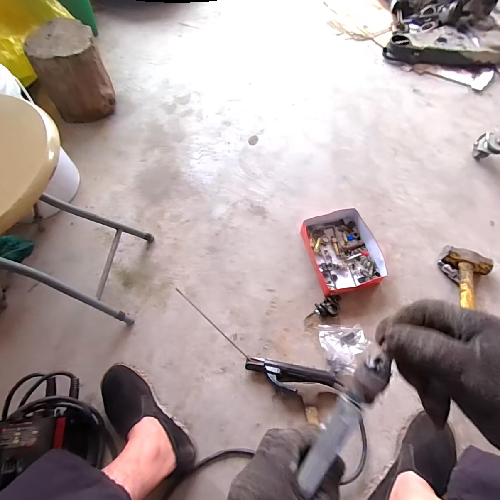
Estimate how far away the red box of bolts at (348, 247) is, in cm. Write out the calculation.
Edges: (329, 213), (358, 289)
True span ~ 21.2 cm
Span in the image = sqrt((358 - 329)**2 + (289 - 213)**2) = 81 px
Focal length ~ 300 px
Depth = focal length * true span / span in the image = 300 * 21.2 / 81 = 78.5 cm
